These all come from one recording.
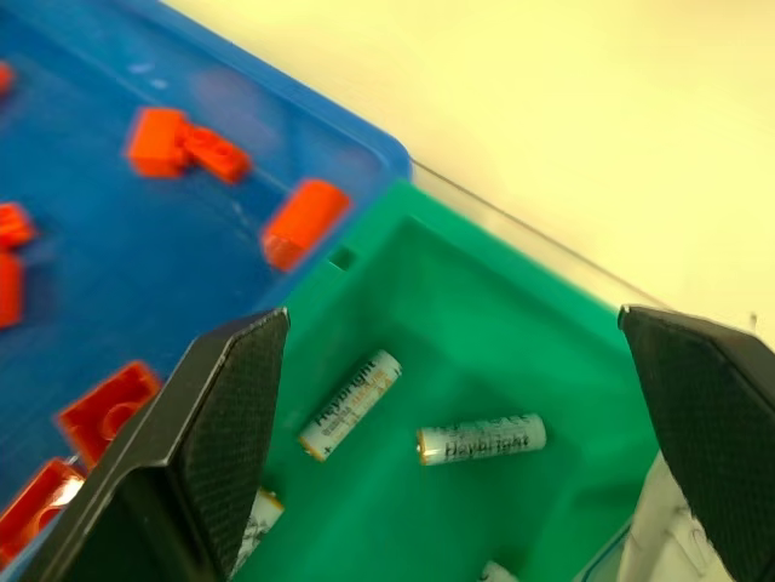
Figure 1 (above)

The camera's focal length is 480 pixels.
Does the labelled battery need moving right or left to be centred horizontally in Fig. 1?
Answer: Right.
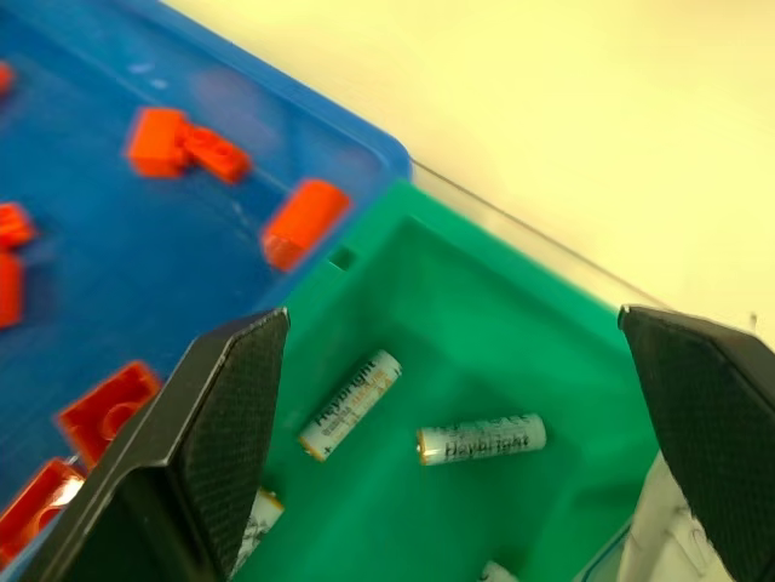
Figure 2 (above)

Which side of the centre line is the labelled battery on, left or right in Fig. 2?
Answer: Left.
